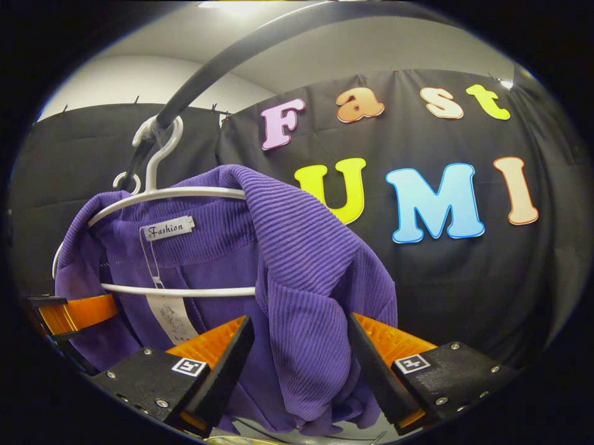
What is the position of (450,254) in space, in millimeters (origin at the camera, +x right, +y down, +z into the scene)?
(585, 137, 584)

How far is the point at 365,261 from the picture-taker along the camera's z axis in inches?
5.91

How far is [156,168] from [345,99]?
1.028 metres

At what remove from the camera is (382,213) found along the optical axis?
75.3cm

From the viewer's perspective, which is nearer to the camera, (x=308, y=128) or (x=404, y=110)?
(x=404, y=110)

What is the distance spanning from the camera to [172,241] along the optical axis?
16.1cm

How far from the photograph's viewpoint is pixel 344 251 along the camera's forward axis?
0.459 feet

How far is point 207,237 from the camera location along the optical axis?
0.536ft

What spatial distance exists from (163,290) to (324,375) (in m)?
0.170

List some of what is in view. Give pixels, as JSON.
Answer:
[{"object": "rail", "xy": [224, 62]}]

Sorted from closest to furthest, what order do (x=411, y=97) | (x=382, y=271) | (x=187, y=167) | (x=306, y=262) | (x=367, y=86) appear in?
(x=306, y=262)
(x=382, y=271)
(x=411, y=97)
(x=367, y=86)
(x=187, y=167)

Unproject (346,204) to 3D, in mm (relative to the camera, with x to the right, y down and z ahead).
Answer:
(217, -89, 850)

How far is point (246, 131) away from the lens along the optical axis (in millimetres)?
1107

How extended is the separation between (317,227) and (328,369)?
4.93 inches

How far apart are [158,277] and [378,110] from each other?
103.0 centimetres

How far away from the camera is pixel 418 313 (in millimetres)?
620

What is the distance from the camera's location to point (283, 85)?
7.542 feet

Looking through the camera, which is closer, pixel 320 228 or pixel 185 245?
pixel 320 228
